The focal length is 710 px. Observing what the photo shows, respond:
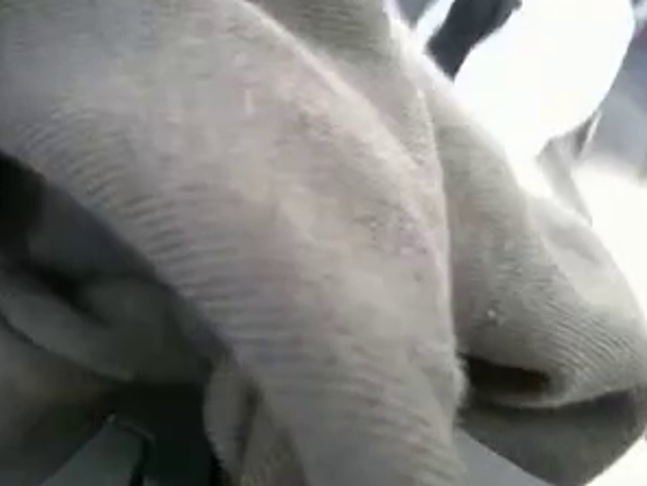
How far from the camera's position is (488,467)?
0.232 ft

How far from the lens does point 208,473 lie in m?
0.065

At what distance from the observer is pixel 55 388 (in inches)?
3.16

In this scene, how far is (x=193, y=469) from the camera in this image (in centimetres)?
6.4

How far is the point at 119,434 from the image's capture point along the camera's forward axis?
0.069m

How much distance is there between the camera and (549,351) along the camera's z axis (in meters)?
0.112
